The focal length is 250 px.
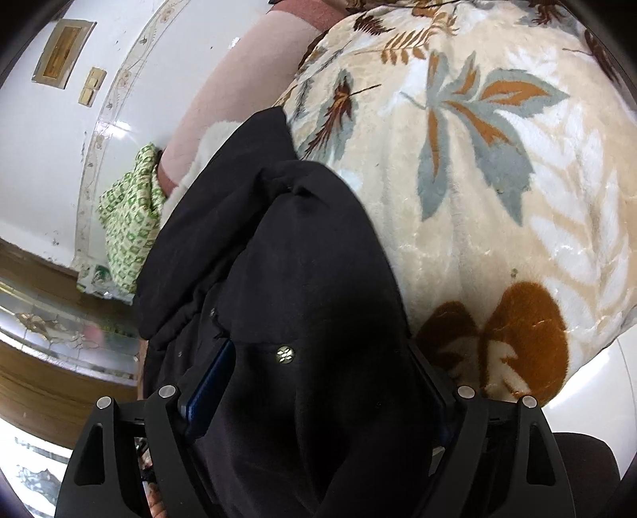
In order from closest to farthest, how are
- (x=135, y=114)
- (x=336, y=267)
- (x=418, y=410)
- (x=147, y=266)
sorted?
1. (x=418, y=410)
2. (x=336, y=267)
3. (x=147, y=266)
4. (x=135, y=114)

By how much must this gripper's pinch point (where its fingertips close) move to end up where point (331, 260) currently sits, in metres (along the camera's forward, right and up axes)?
(0.001, 0.008, 0.044)

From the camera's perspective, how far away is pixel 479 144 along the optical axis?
102 millimetres

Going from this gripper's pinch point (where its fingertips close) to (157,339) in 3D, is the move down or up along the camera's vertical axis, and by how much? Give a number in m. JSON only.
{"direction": "down", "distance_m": 0.082}

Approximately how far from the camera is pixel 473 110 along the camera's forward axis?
0.348 ft

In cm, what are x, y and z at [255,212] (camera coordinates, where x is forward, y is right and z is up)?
(22.8, -5.7, 6.0)

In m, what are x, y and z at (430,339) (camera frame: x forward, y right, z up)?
(0.111, 0.058, -0.033)

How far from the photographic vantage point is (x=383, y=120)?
6.77 inches

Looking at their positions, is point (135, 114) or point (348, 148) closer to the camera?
point (348, 148)

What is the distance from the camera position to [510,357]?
0.080 m

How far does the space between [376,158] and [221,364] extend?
0.557 ft

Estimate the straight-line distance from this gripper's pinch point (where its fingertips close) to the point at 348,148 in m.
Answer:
0.168

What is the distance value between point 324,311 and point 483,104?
168 millimetres

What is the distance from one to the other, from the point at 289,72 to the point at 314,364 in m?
0.691

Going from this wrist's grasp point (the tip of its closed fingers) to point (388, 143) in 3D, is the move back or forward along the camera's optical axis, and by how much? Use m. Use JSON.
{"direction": "forward", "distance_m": 0.030}

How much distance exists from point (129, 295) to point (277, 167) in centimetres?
131.6

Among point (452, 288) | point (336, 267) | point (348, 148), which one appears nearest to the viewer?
point (452, 288)

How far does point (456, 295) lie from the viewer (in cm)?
10.4

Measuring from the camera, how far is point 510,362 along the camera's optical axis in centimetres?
7.9

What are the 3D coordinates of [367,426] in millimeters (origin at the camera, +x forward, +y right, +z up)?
(85, 22, -62)

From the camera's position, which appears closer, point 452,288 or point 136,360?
point 452,288

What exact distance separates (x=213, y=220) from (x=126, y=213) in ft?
2.115

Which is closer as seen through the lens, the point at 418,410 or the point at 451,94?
the point at 418,410

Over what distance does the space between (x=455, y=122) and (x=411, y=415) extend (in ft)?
0.518

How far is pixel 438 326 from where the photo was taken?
0.109 metres

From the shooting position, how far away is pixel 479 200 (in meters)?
0.100

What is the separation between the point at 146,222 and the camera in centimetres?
62.9
